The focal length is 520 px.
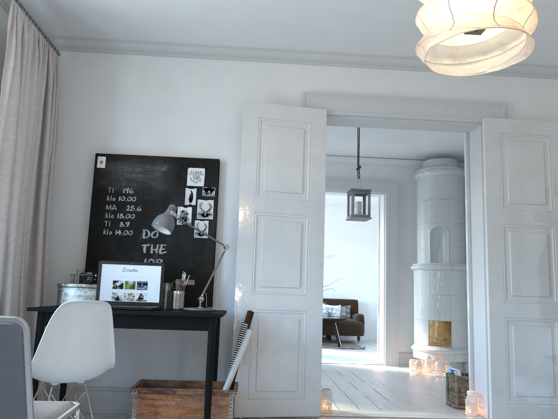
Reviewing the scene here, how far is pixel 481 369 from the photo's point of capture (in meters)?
4.03

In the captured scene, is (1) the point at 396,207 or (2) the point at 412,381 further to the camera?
(1) the point at 396,207

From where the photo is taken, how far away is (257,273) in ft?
12.5

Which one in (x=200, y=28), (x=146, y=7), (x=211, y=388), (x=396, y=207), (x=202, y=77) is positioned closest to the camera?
(x=211, y=388)

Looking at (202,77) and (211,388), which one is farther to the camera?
(202,77)

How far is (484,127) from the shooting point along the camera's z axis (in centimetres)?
416

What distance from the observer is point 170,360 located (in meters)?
3.80

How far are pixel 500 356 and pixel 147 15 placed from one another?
3.61 meters

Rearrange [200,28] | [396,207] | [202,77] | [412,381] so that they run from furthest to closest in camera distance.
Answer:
1. [396,207]
2. [412,381]
3. [202,77]
4. [200,28]

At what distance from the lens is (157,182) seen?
3953 mm

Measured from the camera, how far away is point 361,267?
11057 millimetres

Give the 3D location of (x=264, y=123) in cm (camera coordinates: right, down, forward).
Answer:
(-11, -66, 399)

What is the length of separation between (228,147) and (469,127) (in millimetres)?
2011

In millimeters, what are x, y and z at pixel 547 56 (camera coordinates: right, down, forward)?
(2125, -1210, 4108)

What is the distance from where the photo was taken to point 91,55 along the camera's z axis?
4.14m

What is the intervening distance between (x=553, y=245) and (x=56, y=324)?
358 cm

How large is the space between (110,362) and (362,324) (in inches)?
306

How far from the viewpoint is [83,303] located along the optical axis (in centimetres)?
256

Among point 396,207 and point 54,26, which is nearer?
point 54,26

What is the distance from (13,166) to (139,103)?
1201 mm

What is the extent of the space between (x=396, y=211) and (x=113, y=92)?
4.35 m

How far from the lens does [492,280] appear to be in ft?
13.0

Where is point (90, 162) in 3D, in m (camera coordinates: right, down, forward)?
(-1.46, -0.37, 4.00)
